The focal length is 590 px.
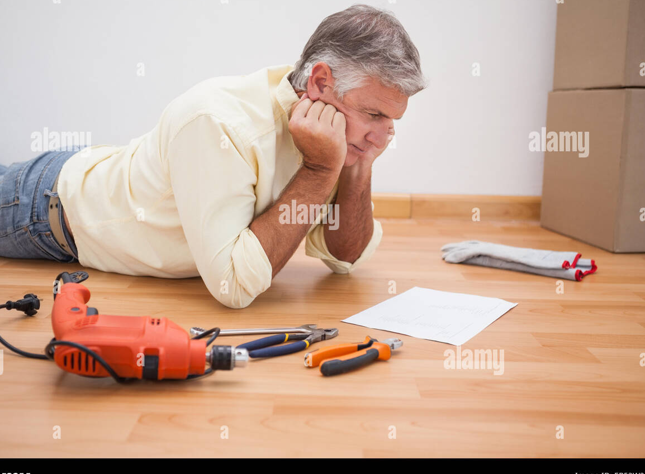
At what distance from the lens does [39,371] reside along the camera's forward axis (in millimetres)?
929

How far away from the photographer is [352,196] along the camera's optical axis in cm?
147

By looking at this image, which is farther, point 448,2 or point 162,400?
point 448,2

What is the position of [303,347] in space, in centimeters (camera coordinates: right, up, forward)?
(-3, -19, 104)

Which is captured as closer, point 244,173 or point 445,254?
point 244,173

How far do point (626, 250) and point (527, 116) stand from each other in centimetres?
71

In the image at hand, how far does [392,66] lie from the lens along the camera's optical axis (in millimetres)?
1181

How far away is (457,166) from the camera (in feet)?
8.02

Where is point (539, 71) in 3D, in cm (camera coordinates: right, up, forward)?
(86, 65, 235)

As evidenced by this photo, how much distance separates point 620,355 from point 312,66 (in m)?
0.81

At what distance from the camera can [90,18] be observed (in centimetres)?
229

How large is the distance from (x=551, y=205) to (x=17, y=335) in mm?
1937

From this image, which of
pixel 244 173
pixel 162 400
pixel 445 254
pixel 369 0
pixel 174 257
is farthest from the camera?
pixel 369 0

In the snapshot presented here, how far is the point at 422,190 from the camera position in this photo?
248 centimetres

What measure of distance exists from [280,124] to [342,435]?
2.40 feet

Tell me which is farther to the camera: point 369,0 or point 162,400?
point 369,0

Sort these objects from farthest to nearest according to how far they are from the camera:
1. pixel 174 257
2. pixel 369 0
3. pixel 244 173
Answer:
pixel 369 0
pixel 174 257
pixel 244 173

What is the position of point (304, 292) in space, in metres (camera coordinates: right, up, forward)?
(-0.04, -0.13, 1.41)

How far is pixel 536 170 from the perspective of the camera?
244 cm

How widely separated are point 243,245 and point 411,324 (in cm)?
37

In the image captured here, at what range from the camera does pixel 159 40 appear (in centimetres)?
231

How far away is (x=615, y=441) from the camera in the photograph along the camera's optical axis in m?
0.78

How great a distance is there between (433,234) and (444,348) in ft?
3.77
